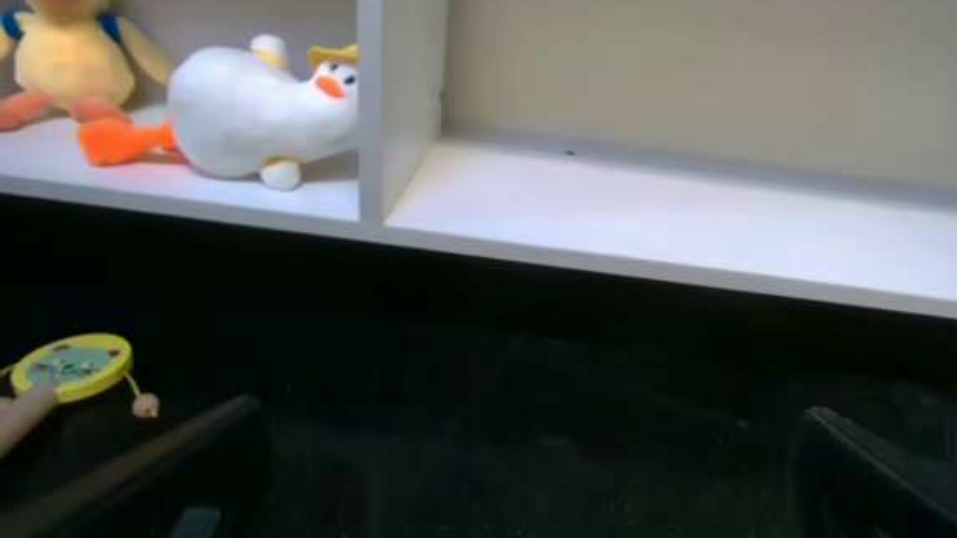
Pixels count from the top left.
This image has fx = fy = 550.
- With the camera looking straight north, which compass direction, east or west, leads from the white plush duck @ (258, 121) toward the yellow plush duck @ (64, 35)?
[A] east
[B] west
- [B] west
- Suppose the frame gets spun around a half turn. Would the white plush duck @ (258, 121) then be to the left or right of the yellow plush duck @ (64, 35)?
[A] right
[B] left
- [B] left
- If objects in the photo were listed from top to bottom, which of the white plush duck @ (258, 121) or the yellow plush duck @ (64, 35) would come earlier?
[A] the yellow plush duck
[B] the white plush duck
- [A] the yellow plush duck
